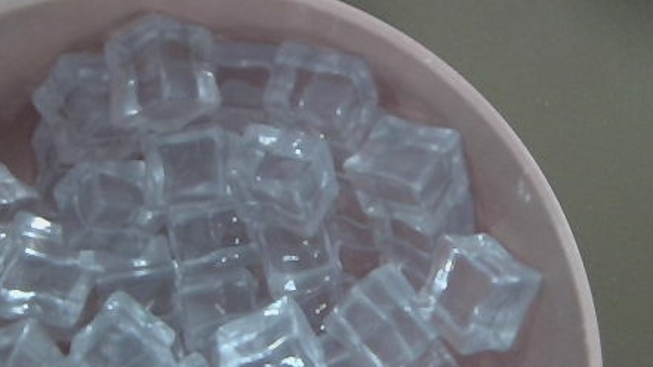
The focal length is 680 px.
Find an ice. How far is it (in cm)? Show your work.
Position in the image: (479, 296)
Endpoints: (452, 343), (499, 243)
Size in the image = √((499 - 452)² + (343 - 243)²) = 110 px
Real size ≈ 3.2 cm
Depth = focal length × real size / size in the image = 680 × 3.2 / 110 = 19.8 cm
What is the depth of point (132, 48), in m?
0.173
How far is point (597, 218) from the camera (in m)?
0.277
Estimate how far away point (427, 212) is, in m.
0.189
